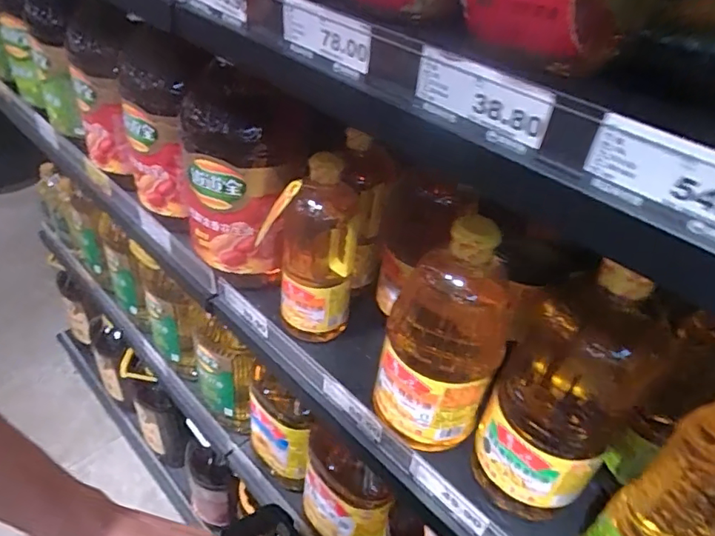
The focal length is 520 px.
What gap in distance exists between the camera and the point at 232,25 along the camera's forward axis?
442 millimetres

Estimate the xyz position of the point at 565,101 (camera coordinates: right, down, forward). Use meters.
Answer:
(0.110, -0.088, 0.273)

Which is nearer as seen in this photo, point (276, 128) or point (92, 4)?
point (276, 128)

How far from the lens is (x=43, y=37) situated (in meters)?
0.814

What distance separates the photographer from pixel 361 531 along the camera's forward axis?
2.450 feet

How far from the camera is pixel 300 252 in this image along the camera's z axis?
0.613m

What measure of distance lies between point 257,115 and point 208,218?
14.0cm

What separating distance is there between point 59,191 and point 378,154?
99.2 centimetres

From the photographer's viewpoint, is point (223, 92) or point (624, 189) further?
point (223, 92)

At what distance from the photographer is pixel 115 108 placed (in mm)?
773

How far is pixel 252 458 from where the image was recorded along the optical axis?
3.169ft

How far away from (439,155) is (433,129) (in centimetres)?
3.7

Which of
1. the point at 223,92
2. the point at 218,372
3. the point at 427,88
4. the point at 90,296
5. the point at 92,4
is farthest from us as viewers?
the point at 90,296

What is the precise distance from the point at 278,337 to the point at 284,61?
0.347 meters

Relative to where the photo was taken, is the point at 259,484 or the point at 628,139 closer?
the point at 628,139

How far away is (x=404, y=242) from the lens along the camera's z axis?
714mm

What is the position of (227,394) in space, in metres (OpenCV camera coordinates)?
(-0.226, 0.220, 0.905)

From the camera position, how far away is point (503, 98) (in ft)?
0.968

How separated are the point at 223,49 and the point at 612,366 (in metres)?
0.414

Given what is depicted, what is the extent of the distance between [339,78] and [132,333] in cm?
95.2

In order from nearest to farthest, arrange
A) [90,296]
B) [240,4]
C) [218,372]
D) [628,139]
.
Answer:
[628,139], [240,4], [218,372], [90,296]

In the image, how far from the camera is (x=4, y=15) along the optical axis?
0.901 meters

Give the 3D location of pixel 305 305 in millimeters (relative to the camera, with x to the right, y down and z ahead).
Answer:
(-62, 45, 625)
